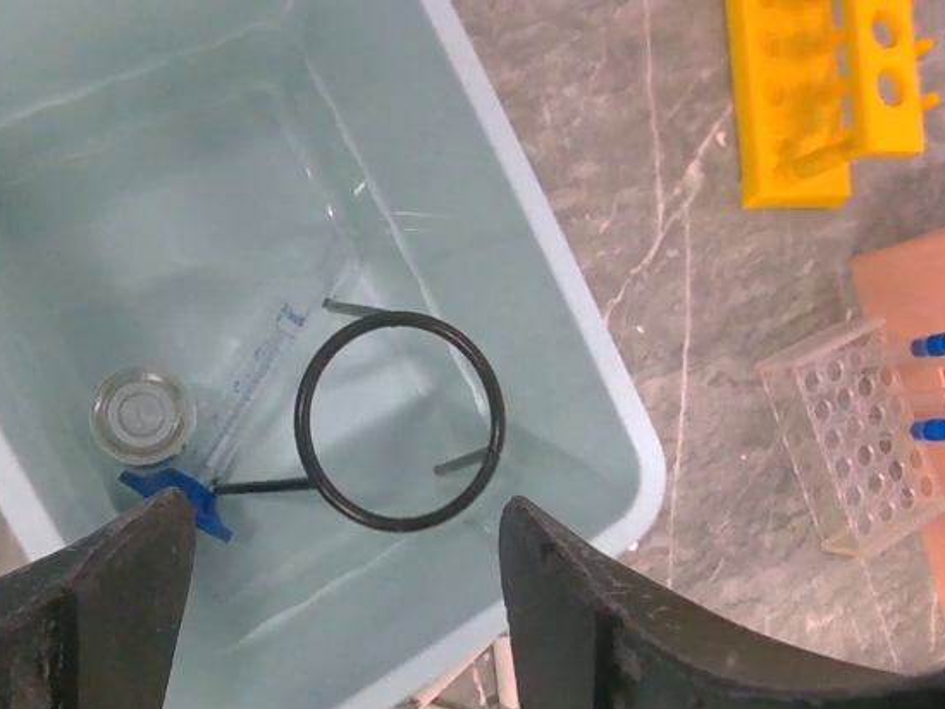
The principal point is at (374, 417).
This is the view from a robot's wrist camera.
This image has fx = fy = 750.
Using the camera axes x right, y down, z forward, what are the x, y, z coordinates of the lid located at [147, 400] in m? [-0.088, -0.007, 0.288]
